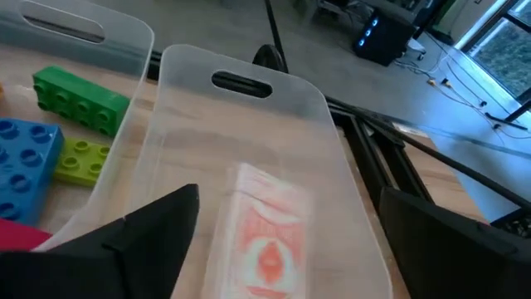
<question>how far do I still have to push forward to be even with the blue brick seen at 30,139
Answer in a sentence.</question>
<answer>Moving straight along its axis, the tool tip reaches the level of the blue brick seen at 30,139 after 62 mm.</answer>
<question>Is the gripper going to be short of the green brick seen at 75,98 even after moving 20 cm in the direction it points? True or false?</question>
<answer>false</answer>
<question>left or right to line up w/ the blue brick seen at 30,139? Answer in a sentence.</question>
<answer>To line up with the blue brick seen at 30,139, the gripper must shift left.</answer>
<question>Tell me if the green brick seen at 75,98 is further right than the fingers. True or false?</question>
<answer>false</answer>
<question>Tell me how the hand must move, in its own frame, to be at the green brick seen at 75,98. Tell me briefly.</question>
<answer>It's 159 mm left, 21 mm up and 113 mm forward.</answer>
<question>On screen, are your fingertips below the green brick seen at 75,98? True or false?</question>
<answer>True.</answer>
